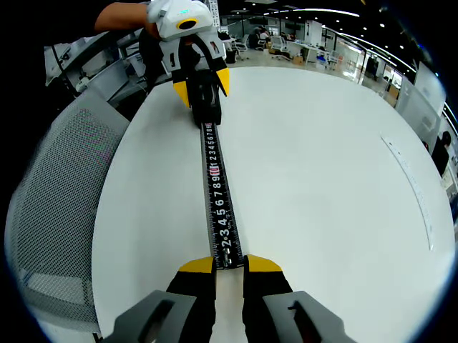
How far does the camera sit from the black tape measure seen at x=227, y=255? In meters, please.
0.110 meters
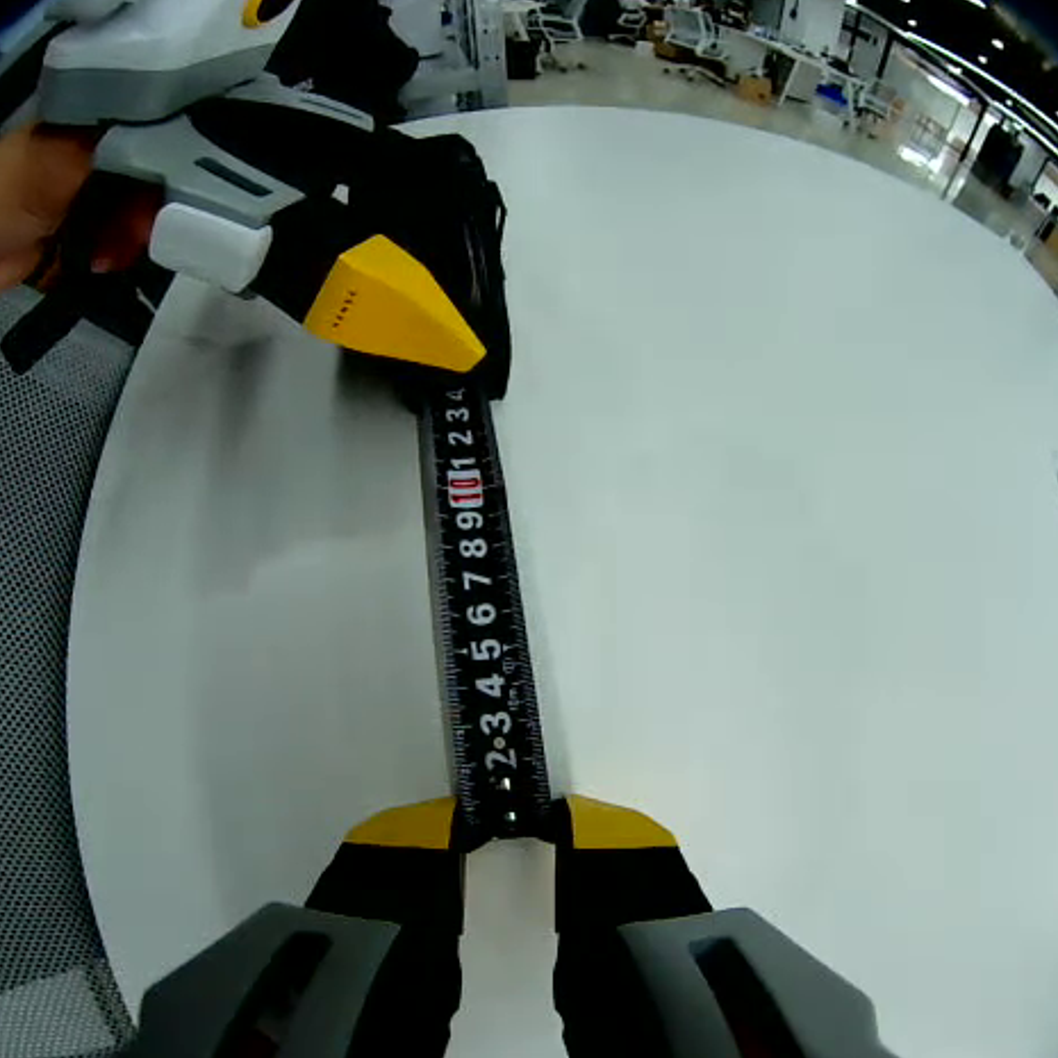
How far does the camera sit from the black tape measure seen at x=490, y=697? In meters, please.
0.114 meters
